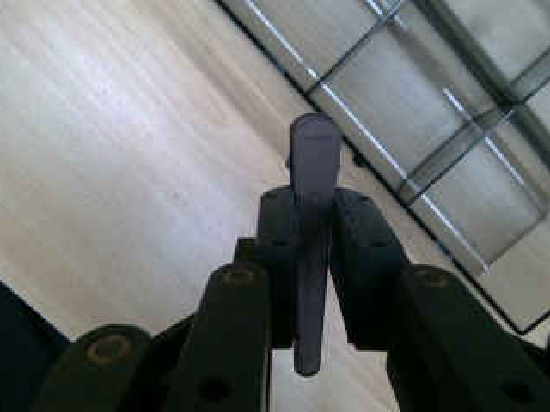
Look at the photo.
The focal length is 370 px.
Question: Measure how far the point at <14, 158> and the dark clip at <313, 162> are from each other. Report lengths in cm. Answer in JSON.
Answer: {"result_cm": 15}

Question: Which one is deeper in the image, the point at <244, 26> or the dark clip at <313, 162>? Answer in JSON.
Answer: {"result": "point at <244, 26>"}

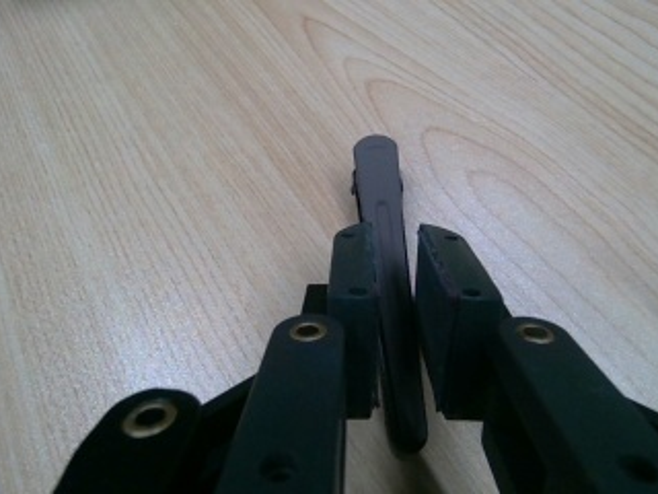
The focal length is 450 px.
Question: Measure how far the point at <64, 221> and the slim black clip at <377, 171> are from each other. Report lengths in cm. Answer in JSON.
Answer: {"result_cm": 9}

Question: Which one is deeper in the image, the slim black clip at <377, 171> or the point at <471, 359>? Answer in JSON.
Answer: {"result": "slim black clip at <377, 171>"}

